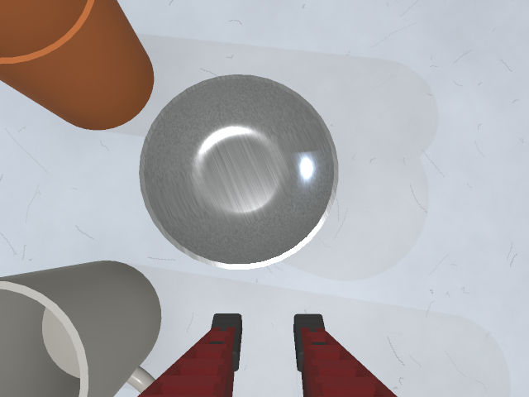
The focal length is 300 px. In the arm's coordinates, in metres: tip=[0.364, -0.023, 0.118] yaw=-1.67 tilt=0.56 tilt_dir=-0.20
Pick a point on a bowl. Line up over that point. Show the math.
Bowl: at (238, 171)
Where the gripper would land: (259, 280)
Error right in the picture: about -0.016 m
Error up in the picture: about 0.077 m
Picture right, in the arm's axes = (cos(yaw), sin(yaw)) = (cos(-1.67), sin(-1.67)) = (-0.099, -0.995)
Picture up, in the arm's axes = (-sin(yaw), cos(yaw)) = (0.995, -0.099)
Move = error right * picture right + error up * picture up = -0.016 * (-0.099, -0.995) + 0.077 * (0.995, -0.099) = (0.078, 0.008) m
Target = tip + move = (0.364, -0.023) + (0.078, 0.008) = (0.442, -0.015) m
Length of the move = sqrt(0.078^2 + 0.008^2) = 0.078 m
Lined up to begin with (within 0.02 m)? 0.078 >= 0.02, so no
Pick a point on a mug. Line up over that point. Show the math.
Mug: at (95, 322)
Where the gripper would land: (259, 280)
Error right in the picture: about -0.073 m
Error up in the picture: about -0.006 m
Picture right, in the arm's axes = (cos(yaw), sin(yaw)) = (cos(-1.67), sin(-1.67)) = (-0.099, -0.995)
Picture up, in the arm's axes = (-sin(yaw), cos(yaw)) = (0.995, -0.099)
Move = error right * picture right + error up * picture up = -0.073 * (-0.099, -0.995) + (-0.006) * (0.995, -0.099) = (0.001, 0.073) m
Target = tip + move = (0.364, -0.023) + (0.001, 0.073) = (0.365, 0.050) m
Length of the move = sqrt(0.001^2 + 0.073^2) = 0.073 m
Lined up to begin with (within 0.02 m)? 0.073 >= 0.02, so no
